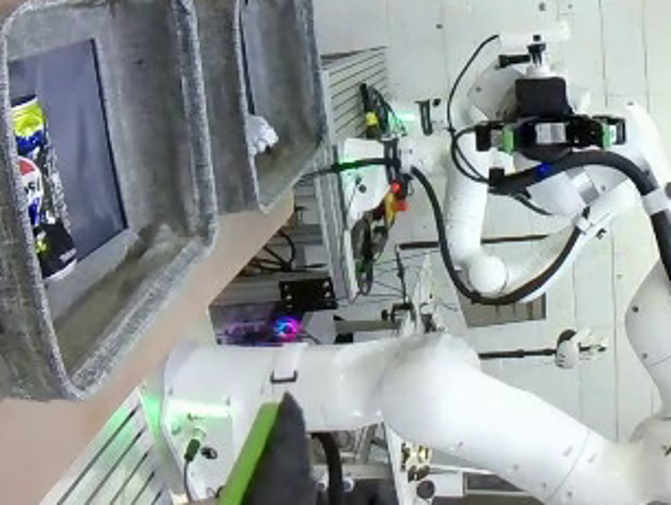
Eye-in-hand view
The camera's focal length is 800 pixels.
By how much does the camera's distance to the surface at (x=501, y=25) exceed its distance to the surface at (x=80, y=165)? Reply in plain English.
The distance from the camera to the surface at (x=501, y=25) exceeds that to the surface at (x=80, y=165) by 107.9 inches.

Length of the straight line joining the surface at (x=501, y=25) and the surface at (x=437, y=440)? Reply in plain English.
From the surface at (x=501, y=25) to the surface at (x=437, y=440) it is 110.0 inches.

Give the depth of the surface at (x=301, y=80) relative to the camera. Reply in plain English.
The camera sees the surface at (x=301, y=80) at a depth of 38.9 inches.

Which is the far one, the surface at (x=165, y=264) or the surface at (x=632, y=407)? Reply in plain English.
For the surface at (x=165, y=264) versus the surface at (x=632, y=407), the deeper object is the surface at (x=632, y=407).

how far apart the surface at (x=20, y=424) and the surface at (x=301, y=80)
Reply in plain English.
Measured point to point, the surface at (x=20, y=424) and the surface at (x=301, y=80) are 24.1 inches apart.

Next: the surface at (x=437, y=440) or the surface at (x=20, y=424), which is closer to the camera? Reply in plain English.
The surface at (x=437, y=440) and the surface at (x=20, y=424) differ in depth, and the closer of them is the surface at (x=20, y=424).

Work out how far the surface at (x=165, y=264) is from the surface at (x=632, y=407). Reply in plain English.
Straight-line distance, the surface at (x=165, y=264) to the surface at (x=632, y=407): 147.4 inches.

